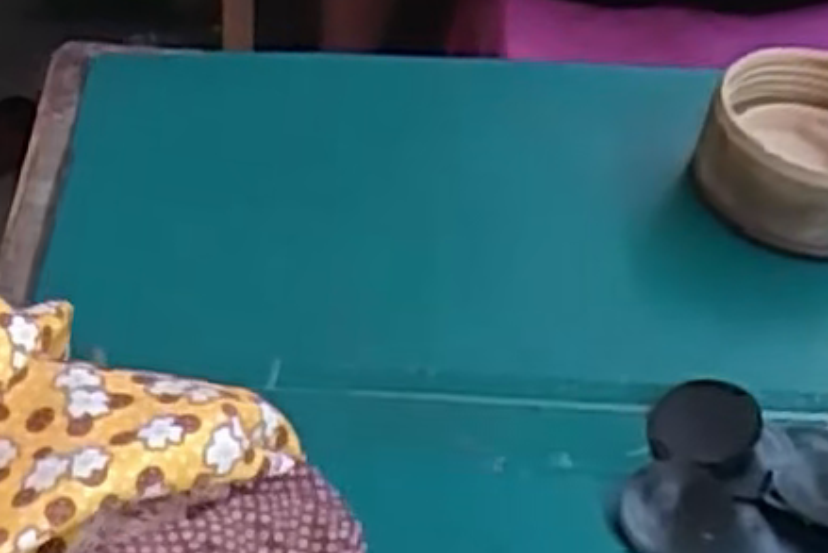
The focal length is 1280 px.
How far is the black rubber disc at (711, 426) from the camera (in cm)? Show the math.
Opposite edges: (645, 426), (763, 426)
Physical size ≈ 3.1 cm
Size in pixels = 763 - 645 = 118 px
Distance from the camera = focal length · physical size / size in pixels = 1280 · 3.1 / 118 = 33.6 cm
